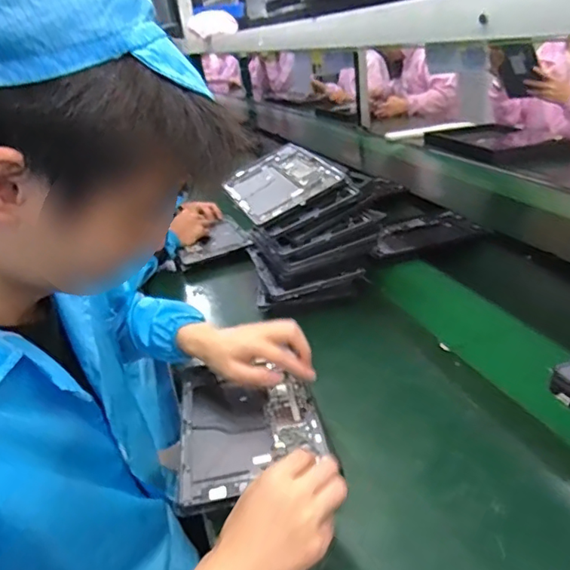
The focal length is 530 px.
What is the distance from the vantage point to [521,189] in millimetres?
1757

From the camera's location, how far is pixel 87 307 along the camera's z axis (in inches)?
21.87

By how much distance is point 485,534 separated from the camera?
49.9 cm

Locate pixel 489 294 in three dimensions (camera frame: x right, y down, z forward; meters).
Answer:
(0.415, 0.019, 1.075)

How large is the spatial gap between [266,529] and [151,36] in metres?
0.389

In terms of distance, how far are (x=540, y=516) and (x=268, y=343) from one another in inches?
13.28

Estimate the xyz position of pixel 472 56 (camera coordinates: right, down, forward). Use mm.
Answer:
(564, -688, 1596)

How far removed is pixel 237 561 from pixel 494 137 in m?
1.822

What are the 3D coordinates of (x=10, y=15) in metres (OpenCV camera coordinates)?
(-0.153, -0.151, 0.297)

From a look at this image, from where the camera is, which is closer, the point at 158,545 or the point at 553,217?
the point at 158,545

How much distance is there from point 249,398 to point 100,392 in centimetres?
20.4

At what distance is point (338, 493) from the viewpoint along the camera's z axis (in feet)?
1.531

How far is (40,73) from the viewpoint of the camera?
316 mm

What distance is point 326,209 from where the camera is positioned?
0.862m

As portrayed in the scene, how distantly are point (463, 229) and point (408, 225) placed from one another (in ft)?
0.380

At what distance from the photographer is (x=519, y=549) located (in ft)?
1.569

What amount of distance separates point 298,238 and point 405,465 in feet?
1.329

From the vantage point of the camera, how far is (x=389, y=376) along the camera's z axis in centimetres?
71.9

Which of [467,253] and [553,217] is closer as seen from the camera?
[467,253]

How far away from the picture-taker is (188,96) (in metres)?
0.374

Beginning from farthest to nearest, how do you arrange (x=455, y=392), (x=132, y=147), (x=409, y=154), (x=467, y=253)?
(x=409, y=154) > (x=467, y=253) > (x=455, y=392) > (x=132, y=147)

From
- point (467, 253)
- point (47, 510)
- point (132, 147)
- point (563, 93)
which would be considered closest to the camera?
point (132, 147)

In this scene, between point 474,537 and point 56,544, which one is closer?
point 56,544
